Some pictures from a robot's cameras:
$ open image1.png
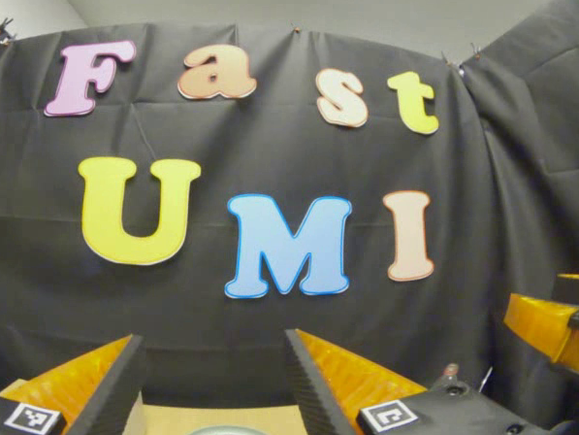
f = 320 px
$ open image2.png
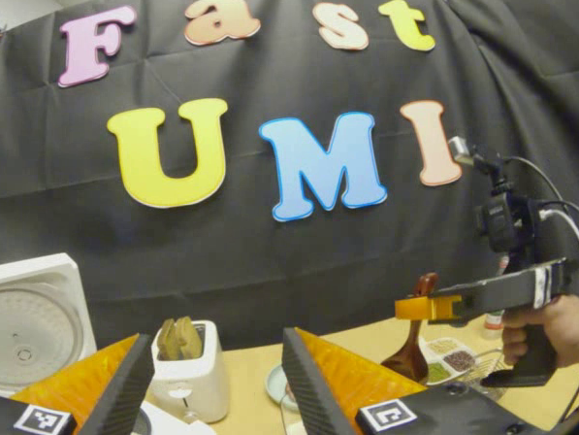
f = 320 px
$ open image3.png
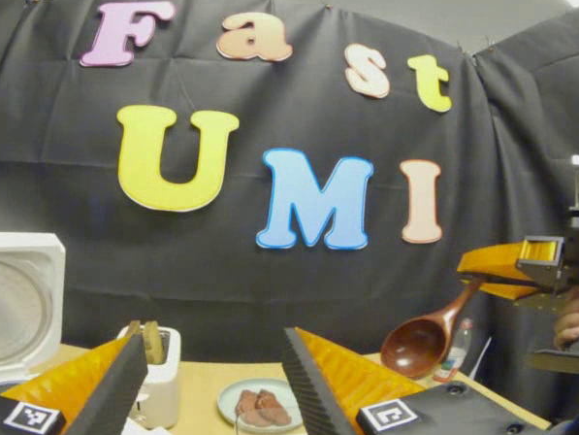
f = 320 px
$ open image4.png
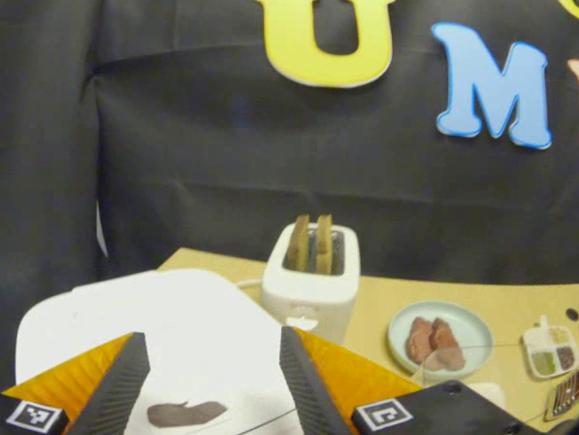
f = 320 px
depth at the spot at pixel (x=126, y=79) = 695 mm
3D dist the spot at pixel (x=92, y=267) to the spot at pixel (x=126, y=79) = 686 mm
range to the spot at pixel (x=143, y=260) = 892 mm
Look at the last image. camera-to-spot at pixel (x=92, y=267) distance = 850 mm
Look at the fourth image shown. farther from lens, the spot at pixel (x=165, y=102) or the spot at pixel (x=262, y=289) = the spot at pixel (x=165, y=102)
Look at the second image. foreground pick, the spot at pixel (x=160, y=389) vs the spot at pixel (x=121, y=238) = the spot at pixel (x=160, y=389)
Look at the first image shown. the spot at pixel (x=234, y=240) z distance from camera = 823 mm
